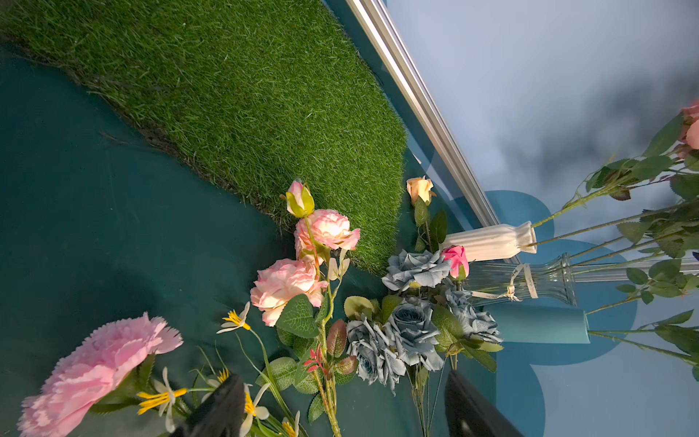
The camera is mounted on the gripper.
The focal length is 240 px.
- What's the forward offset of the pink rosebud at <457, 252> from the fingertips along the tool axis (centimetres)?
- 28.7 centimetres
- How far should I advance the hand so its fingertips are level with the frilly pale pink carnation at <88, 374> (centimetres)?
- 2.1 centimetres
- how much sideways and how much vertical for the gripper to target the frilly pale pink carnation at <88, 374>
Use centimetres.
- 13.5 centimetres to the left; 3.0 centimetres down
- Is the pink rosebud at <457, 252> on the gripper's right or left side?
- right
